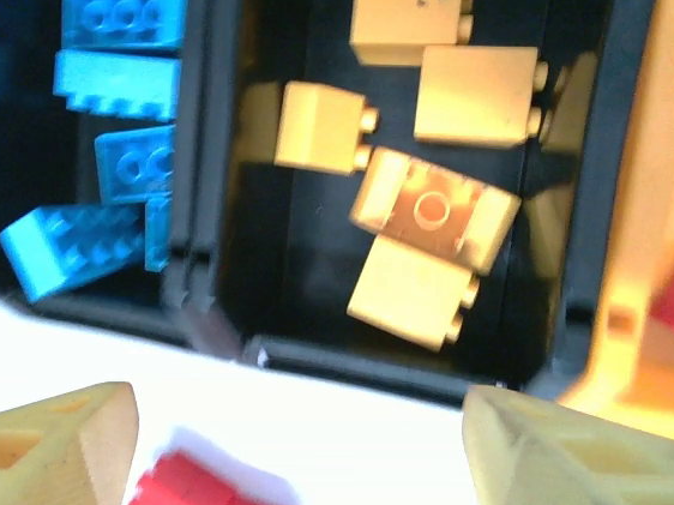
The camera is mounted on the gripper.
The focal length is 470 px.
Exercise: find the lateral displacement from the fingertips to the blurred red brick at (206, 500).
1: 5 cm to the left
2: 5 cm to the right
1
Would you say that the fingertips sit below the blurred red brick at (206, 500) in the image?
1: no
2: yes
1
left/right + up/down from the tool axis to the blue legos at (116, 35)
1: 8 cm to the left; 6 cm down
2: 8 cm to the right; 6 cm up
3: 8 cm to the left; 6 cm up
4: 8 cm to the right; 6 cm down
3
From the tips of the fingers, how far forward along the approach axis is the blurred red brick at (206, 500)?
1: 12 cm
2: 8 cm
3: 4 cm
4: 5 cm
2
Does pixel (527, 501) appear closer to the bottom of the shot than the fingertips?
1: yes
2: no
1
